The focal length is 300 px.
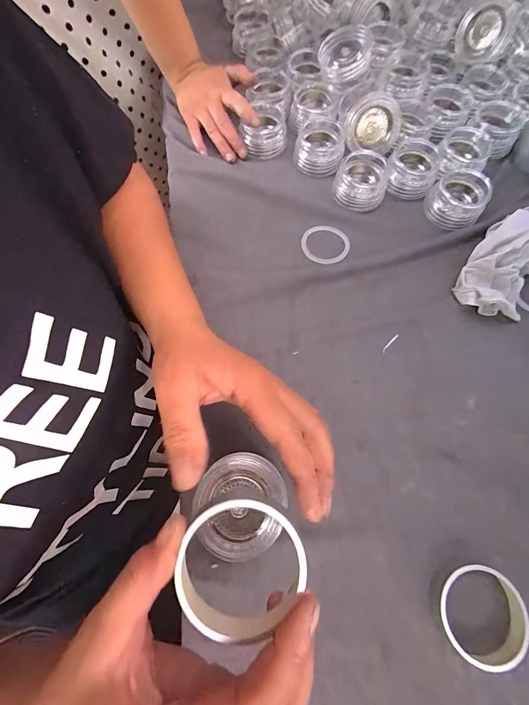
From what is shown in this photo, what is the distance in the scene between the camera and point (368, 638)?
0.237 m

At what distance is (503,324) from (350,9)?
475 mm

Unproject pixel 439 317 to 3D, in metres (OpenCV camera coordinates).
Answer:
(0.187, -0.038, 0.317)

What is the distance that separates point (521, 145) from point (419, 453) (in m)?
0.386

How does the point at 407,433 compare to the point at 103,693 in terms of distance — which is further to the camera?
the point at 407,433

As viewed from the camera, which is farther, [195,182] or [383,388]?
[195,182]

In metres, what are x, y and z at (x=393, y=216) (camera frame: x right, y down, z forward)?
(0.157, -0.164, 0.361)

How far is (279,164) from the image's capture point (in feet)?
1.295

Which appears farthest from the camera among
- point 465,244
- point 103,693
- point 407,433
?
point 465,244

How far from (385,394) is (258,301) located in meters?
0.163

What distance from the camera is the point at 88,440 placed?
0.210 meters

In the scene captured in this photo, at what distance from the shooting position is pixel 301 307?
1.067 ft

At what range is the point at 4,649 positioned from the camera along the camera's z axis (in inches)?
7.57

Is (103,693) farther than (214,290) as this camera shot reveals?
No

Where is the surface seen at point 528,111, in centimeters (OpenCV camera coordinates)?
(31.6, -28.9, 35.7)

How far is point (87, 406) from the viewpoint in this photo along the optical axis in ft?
0.662

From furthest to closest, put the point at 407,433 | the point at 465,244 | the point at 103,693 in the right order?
the point at 465,244 > the point at 407,433 > the point at 103,693

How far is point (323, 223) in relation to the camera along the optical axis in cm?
35.8

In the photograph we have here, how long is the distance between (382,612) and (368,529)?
0.059 meters

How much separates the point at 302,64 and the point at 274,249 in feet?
0.930

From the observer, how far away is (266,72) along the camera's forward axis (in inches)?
15.81

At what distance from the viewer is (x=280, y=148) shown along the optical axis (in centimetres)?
39.4

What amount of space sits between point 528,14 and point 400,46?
0.156 metres
